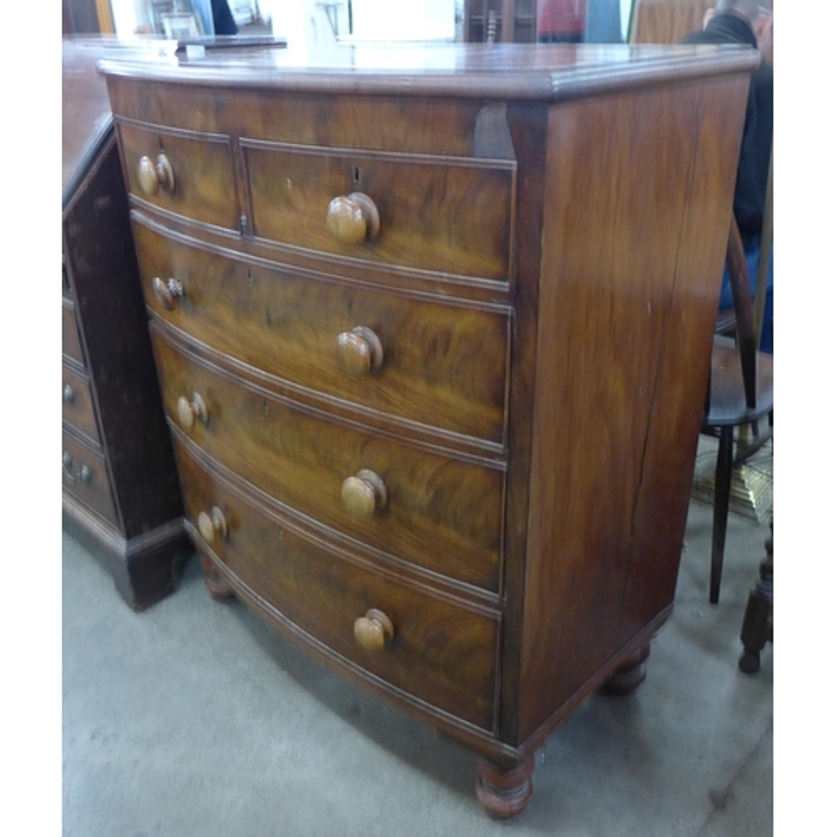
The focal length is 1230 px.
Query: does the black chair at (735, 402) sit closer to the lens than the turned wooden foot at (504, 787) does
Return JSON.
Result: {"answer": false}
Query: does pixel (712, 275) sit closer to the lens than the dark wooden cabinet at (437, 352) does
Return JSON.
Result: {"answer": false}
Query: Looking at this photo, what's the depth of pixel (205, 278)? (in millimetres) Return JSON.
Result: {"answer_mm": 2137}
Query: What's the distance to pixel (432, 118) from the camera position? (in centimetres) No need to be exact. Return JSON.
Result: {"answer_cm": 167}
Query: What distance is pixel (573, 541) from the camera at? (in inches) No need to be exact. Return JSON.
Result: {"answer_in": 78}
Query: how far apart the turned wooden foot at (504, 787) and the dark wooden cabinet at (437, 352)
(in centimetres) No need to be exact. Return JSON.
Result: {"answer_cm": 82}
